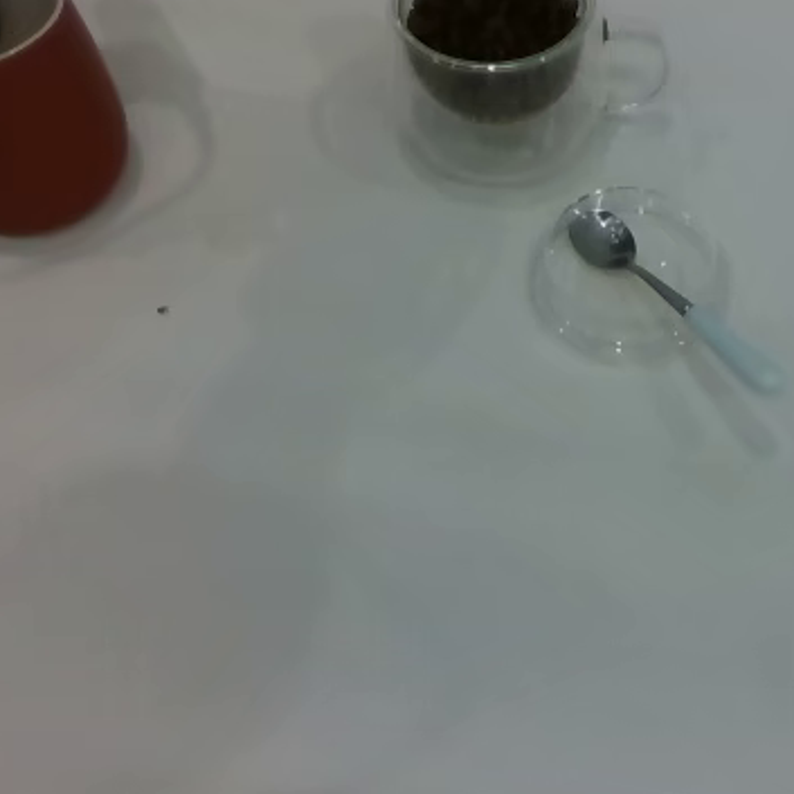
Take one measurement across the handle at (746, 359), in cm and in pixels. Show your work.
Physical span ≈ 5.3 cm
Edge pixels: (692, 305), (777, 390)
Span in pixels = √((777 - 692)² + (390 - 305)²) = 120 px
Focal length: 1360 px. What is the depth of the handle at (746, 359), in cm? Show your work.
Distance from the camera = focal length × physical span / span in pixels = 1360 × 5.3 / 120 = 60.1 cm
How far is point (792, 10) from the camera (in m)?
0.679
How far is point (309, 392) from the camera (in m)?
0.557
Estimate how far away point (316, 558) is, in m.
0.518
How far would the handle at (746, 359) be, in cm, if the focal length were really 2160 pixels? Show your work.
Distance from the camera = focal length × physical span / span in pixels = 2160 × 5.3 / 120 = 95.4 cm
